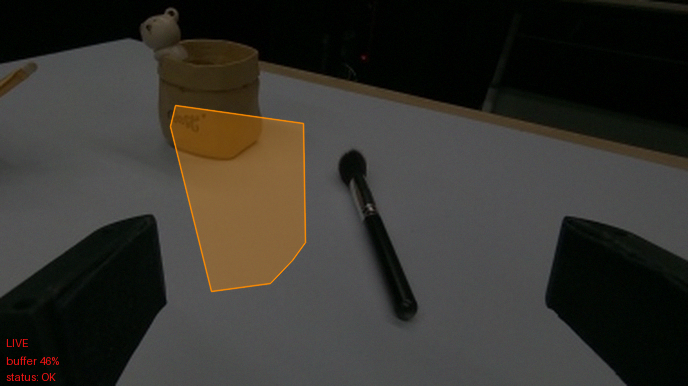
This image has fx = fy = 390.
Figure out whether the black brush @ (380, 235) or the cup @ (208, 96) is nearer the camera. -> black brush
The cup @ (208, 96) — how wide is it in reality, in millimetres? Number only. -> 77
